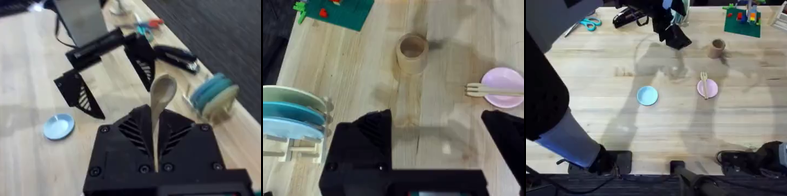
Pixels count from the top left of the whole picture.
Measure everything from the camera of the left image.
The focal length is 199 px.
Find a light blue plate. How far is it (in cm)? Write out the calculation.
Location: (59, 126)
Opposite edges: (43, 126), (74, 126)
Apparent span = 74 - 43 = 31 px
True span ≈ 8.2 cm
Depth = focal length × true span / apparent span = 199 × 8.2 / 31 = 52.6 cm
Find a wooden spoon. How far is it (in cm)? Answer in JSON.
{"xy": [161, 98], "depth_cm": 20.2}
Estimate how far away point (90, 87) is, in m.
0.624
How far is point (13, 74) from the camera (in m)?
0.657
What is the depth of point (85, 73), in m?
0.661
